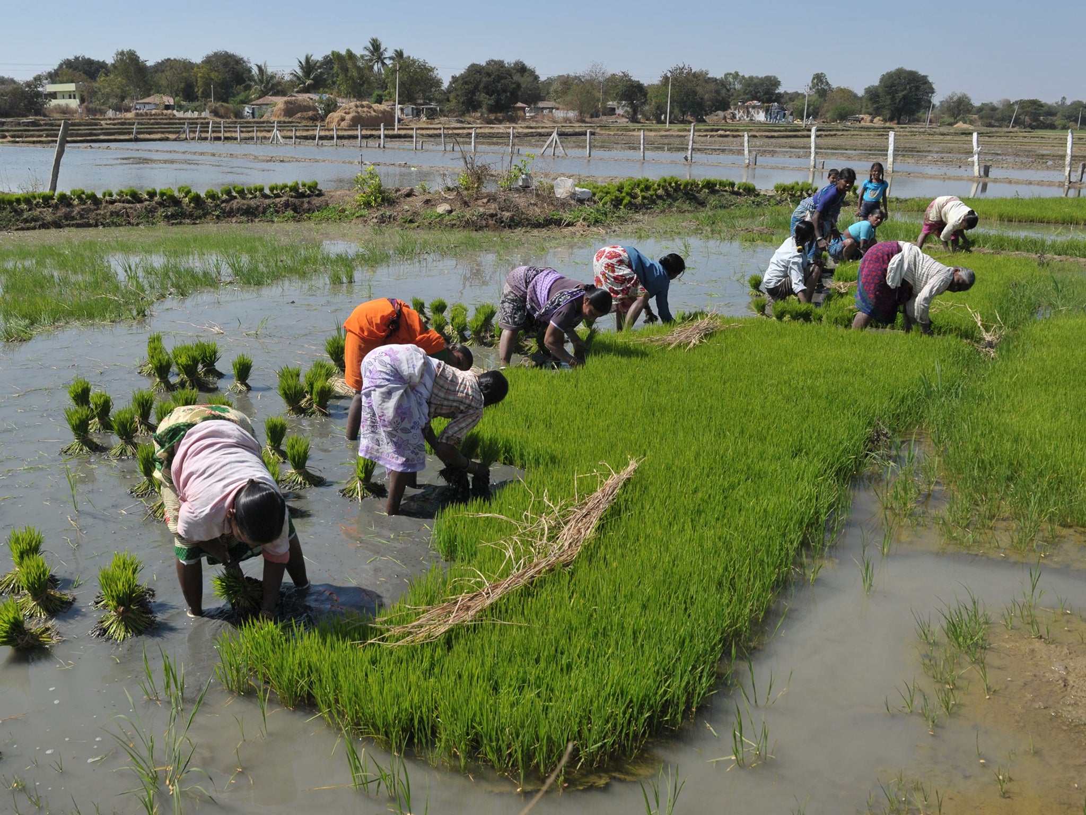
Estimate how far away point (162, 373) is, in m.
6.227
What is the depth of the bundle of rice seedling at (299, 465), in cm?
478.1
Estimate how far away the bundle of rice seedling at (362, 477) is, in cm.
473.4
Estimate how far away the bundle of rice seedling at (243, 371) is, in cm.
628.1
